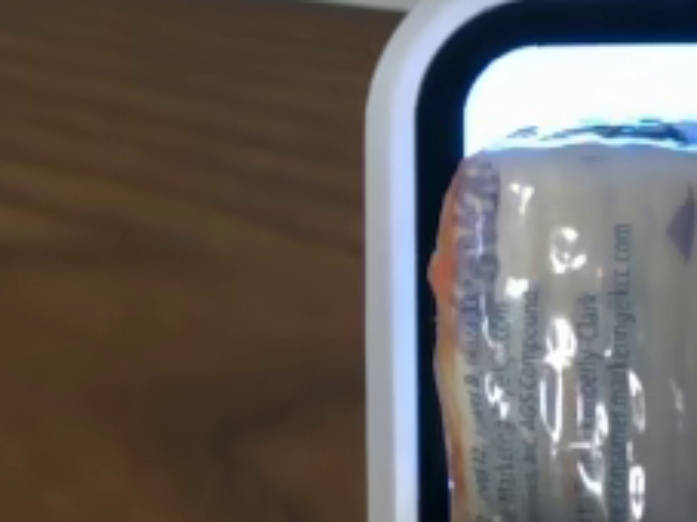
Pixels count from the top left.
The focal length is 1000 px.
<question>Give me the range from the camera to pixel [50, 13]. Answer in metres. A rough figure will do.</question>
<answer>~0.27 metres.</answer>
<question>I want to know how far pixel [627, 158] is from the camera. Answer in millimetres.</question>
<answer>~71 millimetres.</answer>
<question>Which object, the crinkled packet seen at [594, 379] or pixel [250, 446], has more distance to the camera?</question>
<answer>Pixel [250, 446].</answer>
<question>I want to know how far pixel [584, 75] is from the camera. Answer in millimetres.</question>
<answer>~129 millimetres.</answer>
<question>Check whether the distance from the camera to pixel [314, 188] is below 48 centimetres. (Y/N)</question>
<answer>Y.</answer>
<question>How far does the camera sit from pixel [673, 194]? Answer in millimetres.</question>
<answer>~69 millimetres.</answer>
